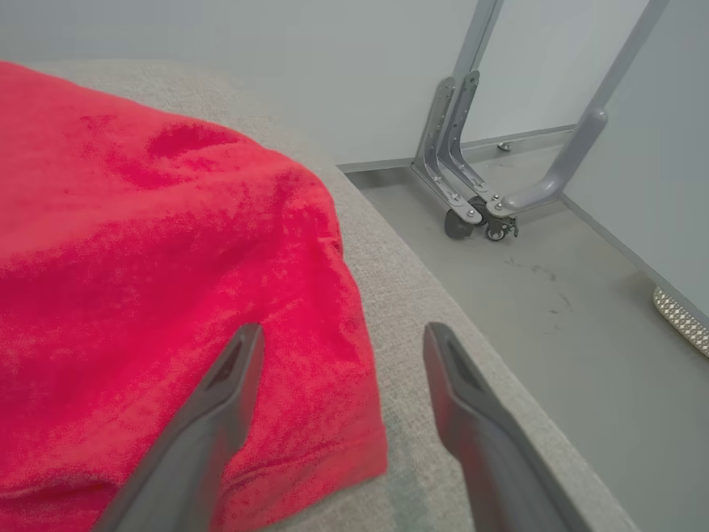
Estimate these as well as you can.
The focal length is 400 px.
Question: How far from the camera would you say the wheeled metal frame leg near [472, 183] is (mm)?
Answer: ~844 millimeters

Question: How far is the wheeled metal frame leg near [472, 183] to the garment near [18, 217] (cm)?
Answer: ~83.4 centimeters

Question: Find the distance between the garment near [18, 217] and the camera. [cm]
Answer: ~8.6 centimeters

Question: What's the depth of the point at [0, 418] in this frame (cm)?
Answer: ~6.4 centimeters

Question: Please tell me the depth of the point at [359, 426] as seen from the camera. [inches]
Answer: ~4.0 inches

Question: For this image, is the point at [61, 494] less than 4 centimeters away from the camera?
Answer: no

